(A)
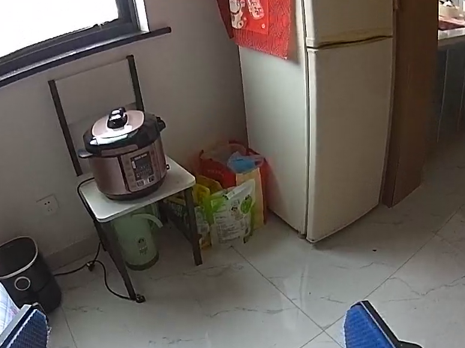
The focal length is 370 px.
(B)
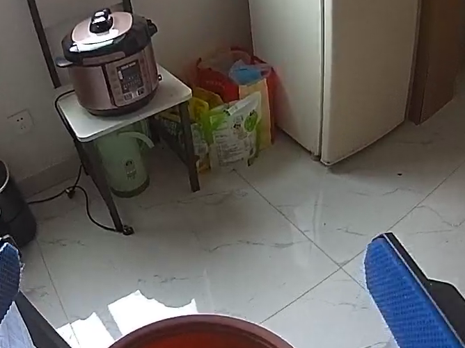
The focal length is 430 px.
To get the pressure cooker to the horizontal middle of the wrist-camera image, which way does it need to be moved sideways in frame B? right
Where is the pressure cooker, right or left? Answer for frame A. left
